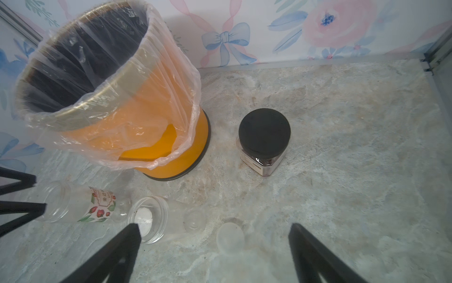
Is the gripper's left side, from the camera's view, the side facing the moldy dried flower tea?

no

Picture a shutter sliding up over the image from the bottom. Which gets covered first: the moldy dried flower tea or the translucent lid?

the translucent lid

